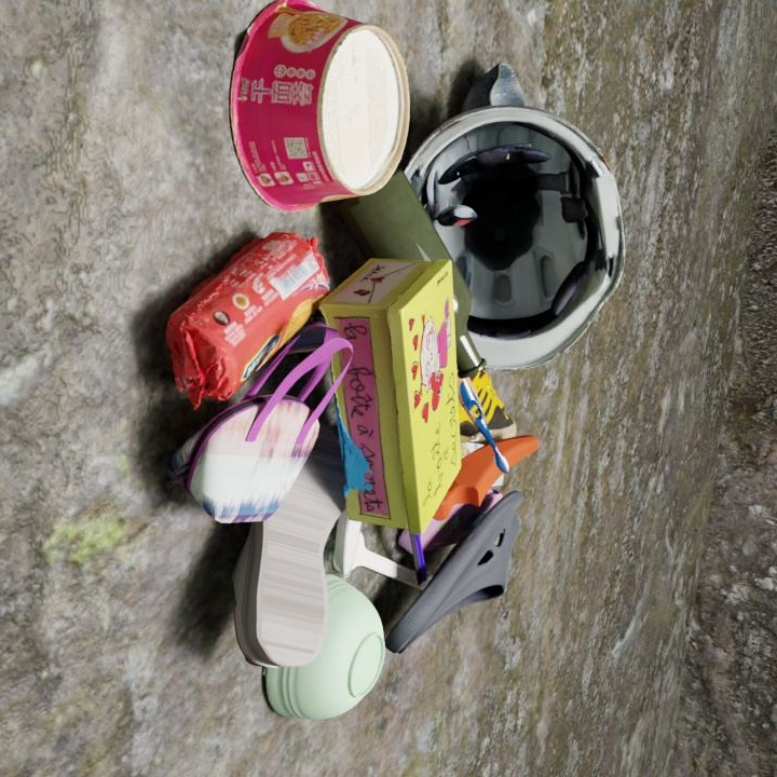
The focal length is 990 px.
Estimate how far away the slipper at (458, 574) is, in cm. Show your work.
Opposite edges: (521, 492), (398, 652)
True span parallel to the image plane: about 24.2 cm
Apparent span = sqrt((521 - 398)^2 + (652 - 492)^2) = 202 px
Depth = focal length * true span / apparent span = 990 * 24.2 / 202 = 118.6 cm
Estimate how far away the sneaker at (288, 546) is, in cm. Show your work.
Opposite edges: (322, 426), (289, 666)
True span parallel to the image plane: about 22.0 cm
Apparent span = sqrt((322 - 289)^2 + (666 - 426)^2) = 242 px
Depth = focal length * true span / apparent span = 990 * 22.0 / 242 = 90.0 cm
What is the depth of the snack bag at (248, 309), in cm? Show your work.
Opposite edges: (175, 381), (318, 240)
True span parallel to the image plane: about 16.0 cm
Apparent span = sqrt((318 - 175)^2 + (381 - 240)^2) = 201 px
Depth = focal length * true span / apparent span = 990 * 16.0 / 201 = 78.8 cm
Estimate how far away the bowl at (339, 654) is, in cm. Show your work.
Opposite edges: (365, 595), (282, 716)
True span parallel to the image plane: about 15.1 cm
Apparent span = sqrt((365 - 282)^2 + (716 - 595)^2) = 147 px
Depth = focal length * true span / apparent span = 990 * 15.1 / 147 = 101.7 cm
